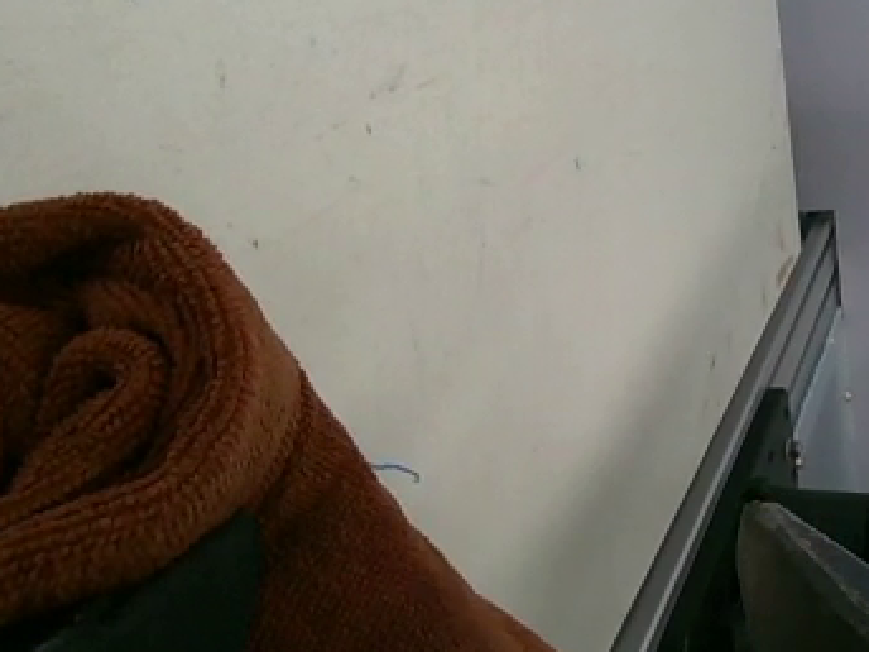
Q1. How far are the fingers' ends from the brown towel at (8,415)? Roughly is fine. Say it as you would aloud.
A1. Sixty-seven millimetres

